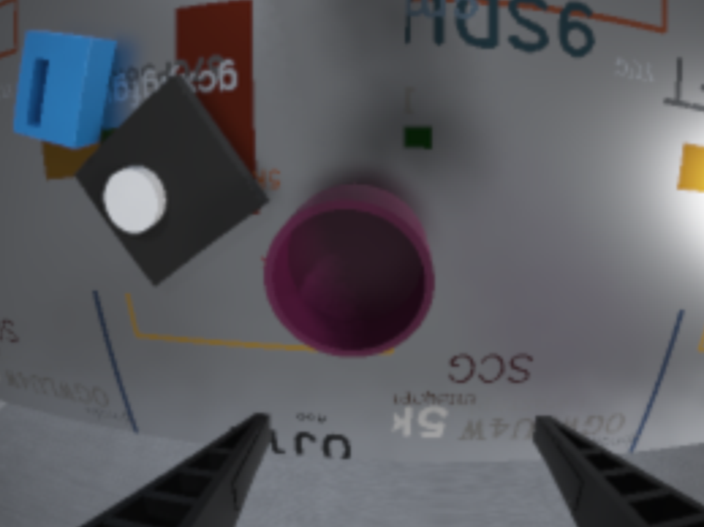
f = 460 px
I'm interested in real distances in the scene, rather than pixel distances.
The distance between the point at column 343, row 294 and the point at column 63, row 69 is 20.2 cm.
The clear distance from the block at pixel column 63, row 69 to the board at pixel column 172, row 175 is 0.6 cm.
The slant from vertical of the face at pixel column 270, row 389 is 90 deg.
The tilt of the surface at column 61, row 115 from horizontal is 0 deg.
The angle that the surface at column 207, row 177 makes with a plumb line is 90 deg.
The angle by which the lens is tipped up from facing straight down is 22 deg.
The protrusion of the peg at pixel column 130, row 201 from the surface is 0.9 cm.
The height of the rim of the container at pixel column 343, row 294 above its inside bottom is 3.1 cm.
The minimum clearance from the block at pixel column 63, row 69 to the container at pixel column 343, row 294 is 12.7 cm.
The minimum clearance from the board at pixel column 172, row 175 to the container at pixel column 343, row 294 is 1.5 cm.
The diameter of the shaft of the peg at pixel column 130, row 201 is 3.5 cm.
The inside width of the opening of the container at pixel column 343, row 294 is 7.3 cm.
